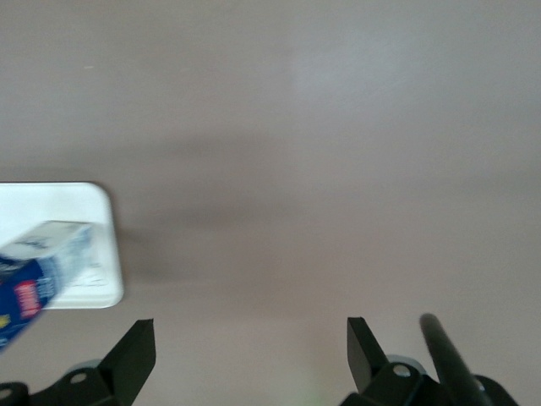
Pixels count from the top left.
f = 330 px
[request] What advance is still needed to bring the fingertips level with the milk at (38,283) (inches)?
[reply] about 9.4 in
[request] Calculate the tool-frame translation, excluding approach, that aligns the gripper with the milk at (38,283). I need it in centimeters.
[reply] left: 28.1 cm and down: 6.8 cm
